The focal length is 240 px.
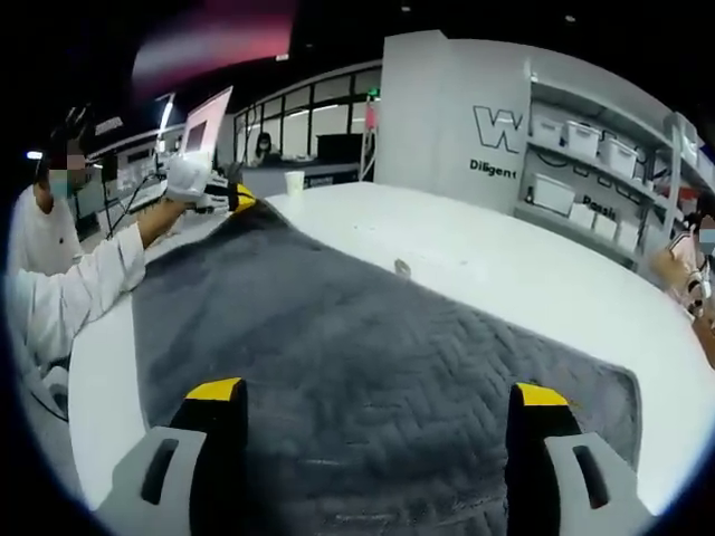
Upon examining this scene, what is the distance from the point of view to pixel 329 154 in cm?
351.1

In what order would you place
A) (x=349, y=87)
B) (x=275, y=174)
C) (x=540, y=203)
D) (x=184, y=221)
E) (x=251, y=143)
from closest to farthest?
1. (x=184, y=221)
2. (x=540, y=203)
3. (x=275, y=174)
4. (x=349, y=87)
5. (x=251, y=143)

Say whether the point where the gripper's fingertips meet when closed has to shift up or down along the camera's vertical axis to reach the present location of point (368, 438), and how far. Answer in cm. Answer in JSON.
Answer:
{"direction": "down", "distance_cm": 4.9}

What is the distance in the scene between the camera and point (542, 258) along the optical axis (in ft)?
1.438

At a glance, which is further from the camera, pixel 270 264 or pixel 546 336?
pixel 270 264

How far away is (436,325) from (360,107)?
407.3 centimetres

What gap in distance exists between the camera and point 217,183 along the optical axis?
13.00 inches

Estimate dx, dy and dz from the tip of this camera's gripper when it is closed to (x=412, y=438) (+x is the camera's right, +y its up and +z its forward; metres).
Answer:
(0.017, -0.051, 0.003)

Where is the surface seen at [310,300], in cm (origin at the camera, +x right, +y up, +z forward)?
(-6.7, -2.5, 25.6)

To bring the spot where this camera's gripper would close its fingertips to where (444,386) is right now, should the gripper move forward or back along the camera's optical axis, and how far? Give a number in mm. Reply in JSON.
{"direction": "forward", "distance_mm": 39}

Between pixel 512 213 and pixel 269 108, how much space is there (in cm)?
561.9

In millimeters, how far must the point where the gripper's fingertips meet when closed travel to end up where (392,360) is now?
65

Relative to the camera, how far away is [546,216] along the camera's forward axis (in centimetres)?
153.3

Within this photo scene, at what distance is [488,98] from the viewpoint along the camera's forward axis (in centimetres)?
172.8

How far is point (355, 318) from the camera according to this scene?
0.235 metres

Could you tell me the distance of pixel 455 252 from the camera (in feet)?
1.343

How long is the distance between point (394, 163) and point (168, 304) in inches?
109.97

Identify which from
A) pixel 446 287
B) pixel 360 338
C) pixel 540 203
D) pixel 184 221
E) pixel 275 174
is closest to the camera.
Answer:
pixel 360 338

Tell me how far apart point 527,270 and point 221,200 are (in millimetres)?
568

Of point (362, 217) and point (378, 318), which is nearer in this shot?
point (378, 318)

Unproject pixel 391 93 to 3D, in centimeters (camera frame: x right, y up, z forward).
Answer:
(25.2, 219.2, 216.3)

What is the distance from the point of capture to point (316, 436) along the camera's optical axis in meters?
0.128

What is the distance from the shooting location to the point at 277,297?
0.844 ft

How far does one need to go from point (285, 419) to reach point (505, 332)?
0.740ft

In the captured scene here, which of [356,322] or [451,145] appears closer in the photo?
[356,322]

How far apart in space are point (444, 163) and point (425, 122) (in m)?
0.537

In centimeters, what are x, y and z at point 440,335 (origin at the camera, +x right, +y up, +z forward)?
(6.8, -5.5, 21.9)
